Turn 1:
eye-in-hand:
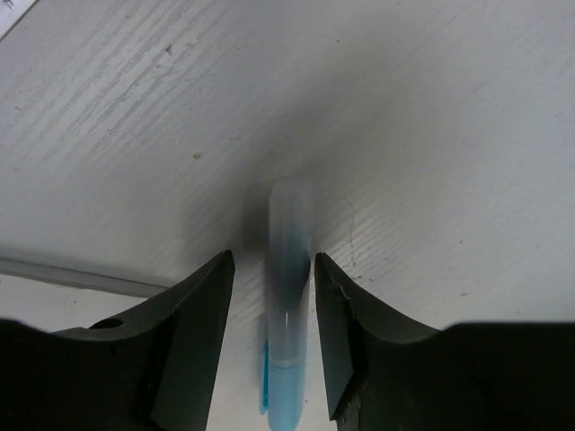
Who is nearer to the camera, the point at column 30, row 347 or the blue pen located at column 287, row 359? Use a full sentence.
In the depth comparison of the point at column 30, row 347 and the blue pen located at column 287, row 359, the closer one is the point at column 30, row 347.
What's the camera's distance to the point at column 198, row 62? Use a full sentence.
The point at column 198, row 62 is at a depth of 122 mm.
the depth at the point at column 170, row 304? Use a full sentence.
The camera depth at the point at column 170, row 304 is 88 mm.
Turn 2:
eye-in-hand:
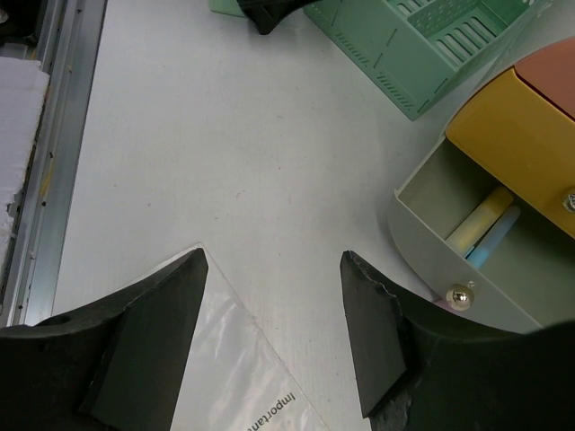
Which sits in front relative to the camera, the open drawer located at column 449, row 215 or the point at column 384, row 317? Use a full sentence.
The nearer to the camera, of the open drawer located at column 449, row 215 and the point at column 384, row 317, is the point at column 384, row 317.
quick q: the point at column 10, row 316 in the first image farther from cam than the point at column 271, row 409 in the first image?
Nope.
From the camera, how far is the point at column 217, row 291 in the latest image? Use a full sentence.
From where the picture was taken, the point at column 217, row 291 in the latest image is about 322 mm away.
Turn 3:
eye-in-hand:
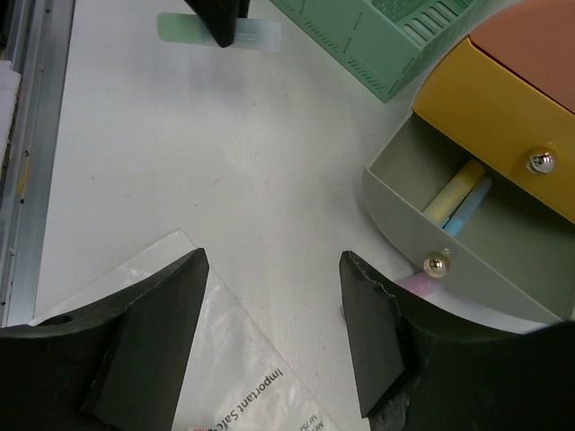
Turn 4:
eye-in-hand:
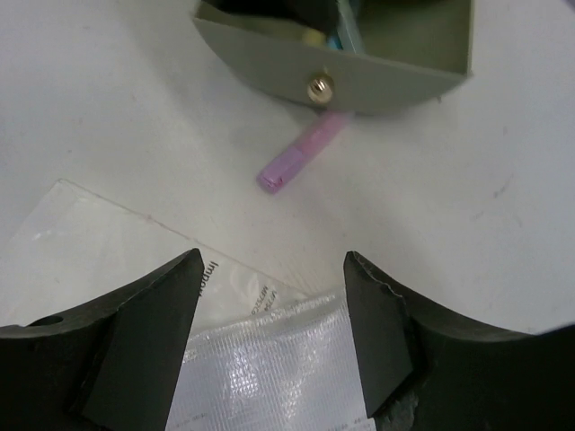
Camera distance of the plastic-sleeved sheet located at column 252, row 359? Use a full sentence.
The camera is separated from the plastic-sleeved sheet located at column 252, row 359 by 259 mm.
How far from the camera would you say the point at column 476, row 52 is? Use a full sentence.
The z-distance from the camera to the point at column 476, row 52 is 382 mm.
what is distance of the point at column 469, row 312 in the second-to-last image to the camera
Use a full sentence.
Seen from the camera, the point at column 469, row 312 in the second-to-last image lies at a depth of 375 mm.
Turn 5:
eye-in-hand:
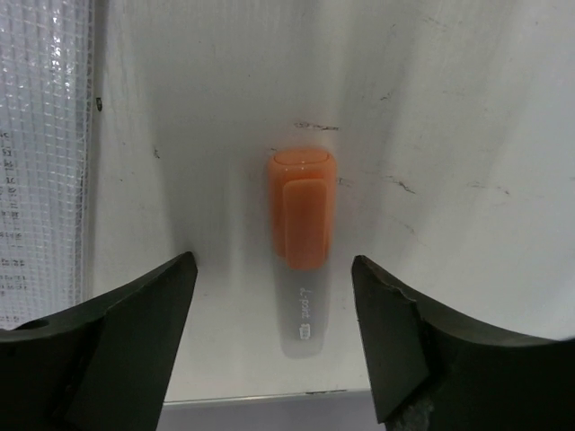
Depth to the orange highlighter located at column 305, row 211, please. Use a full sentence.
As far as I can tell, the orange highlighter located at column 305, row 211 is 120 mm from the camera.
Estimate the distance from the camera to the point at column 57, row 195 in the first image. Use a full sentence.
The point at column 57, row 195 in the first image lies at roughly 132 mm from the camera.
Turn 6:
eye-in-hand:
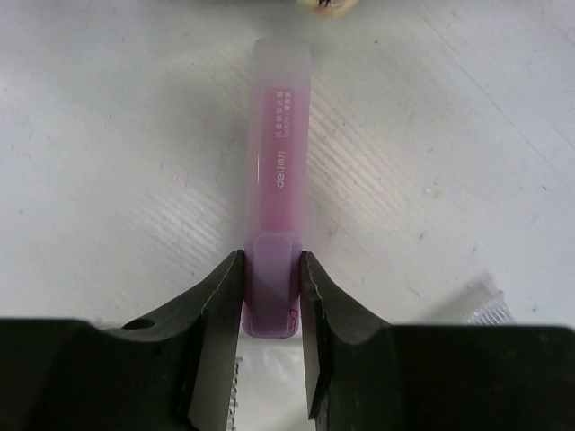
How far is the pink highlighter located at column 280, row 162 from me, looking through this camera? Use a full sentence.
The distance between the camera and the pink highlighter located at column 280, row 162 comes out to 134 mm.
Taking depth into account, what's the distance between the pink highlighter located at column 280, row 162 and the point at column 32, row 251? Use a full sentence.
The straight-line distance between the pink highlighter located at column 280, row 162 and the point at column 32, row 251 is 136 mm.
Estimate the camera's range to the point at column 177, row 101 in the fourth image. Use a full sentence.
The estimated depth of the point at column 177, row 101 in the fourth image from the camera is 346 mm.
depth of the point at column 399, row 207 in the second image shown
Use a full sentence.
From the lens, the point at column 399, row 207 in the second image shown is about 295 mm away.
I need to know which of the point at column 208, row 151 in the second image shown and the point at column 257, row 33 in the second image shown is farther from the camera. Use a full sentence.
Of the two, the point at column 208, row 151 in the second image shown and the point at column 257, row 33 in the second image shown, the farther is the point at column 257, row 33 in the second image shown.
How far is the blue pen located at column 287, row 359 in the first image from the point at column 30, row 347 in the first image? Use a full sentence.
Between the blue pen located at column 287, row 359 in the first image and the point at column 30, row 347 in the first image, the distance is 131 mm.
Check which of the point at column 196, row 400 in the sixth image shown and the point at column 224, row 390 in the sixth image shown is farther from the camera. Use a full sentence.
Of the pair the point at column 196, row 400 in the sixth image shown and the point at column 224, row 390 in the sixth image shown, the one farther out is the point at column 224, row 390 in the sixth image shown.
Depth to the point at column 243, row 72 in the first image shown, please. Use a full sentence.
The z-distance from the camera to the point at column 243, row 72 in the first image shown is 125 mm.
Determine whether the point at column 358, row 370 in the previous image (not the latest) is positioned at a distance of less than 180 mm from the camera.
Nope.
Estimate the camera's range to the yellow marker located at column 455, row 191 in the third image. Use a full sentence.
The camera sees the yellow marker located at column 455, row 191 in the third image at a depth of 382 mm.
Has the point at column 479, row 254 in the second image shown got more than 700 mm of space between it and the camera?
Nope.
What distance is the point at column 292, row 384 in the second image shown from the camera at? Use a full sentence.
The depth of the point at column 292, row 384 in the second image shown is 309 mm.
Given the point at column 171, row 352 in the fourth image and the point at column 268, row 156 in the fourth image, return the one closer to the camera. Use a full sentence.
Of the point at column 171, row 352 in the fourth image and the point at column 268, row 156 in the fourth image, the camera is closer to the point at column 171, row 352 in the fourth image.
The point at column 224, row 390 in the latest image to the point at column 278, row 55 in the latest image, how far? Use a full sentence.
A string stretched from the point at column 224, row 390 in the latest image to the point at column 278, row 55 in the latest image would measure 115 mm.
